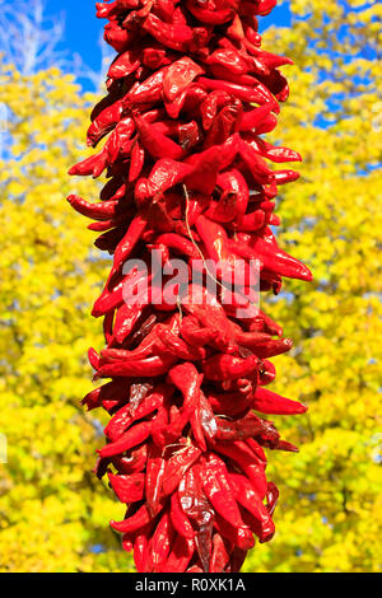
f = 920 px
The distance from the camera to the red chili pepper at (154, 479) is 1.23 m.
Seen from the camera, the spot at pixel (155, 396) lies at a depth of 1.27 m.
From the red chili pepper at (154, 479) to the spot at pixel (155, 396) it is 0.11 m.
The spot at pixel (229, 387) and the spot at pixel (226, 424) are 0.05 m apart.
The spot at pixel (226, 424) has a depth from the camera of 1.23 m.
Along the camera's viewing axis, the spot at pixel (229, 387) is 1.23 m out.
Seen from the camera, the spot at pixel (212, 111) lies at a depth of 1.24 m.
